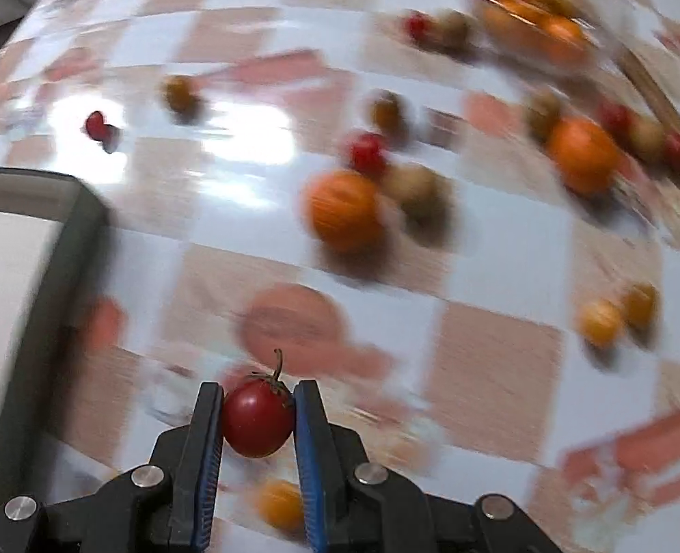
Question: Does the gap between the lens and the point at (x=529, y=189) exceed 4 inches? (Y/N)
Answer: Y

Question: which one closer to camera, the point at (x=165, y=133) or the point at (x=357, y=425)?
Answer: the point at (x=357, y=425)

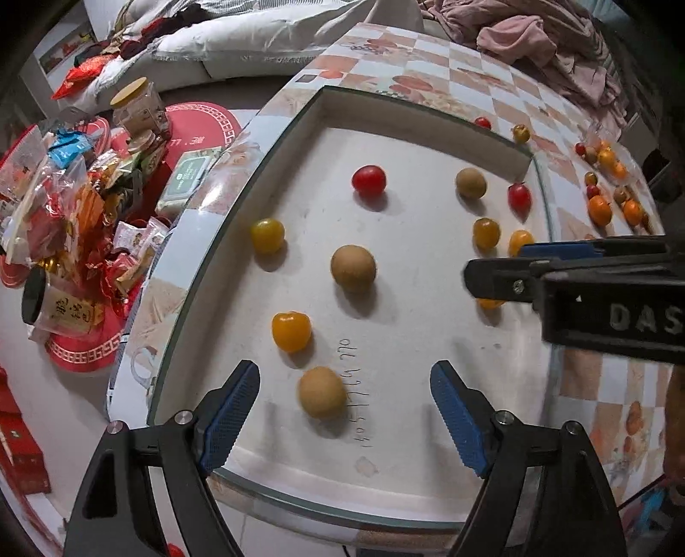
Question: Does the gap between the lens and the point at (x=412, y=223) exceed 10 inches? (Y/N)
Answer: N

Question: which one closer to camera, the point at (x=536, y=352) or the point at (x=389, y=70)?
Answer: the point at (x=536, y=352)

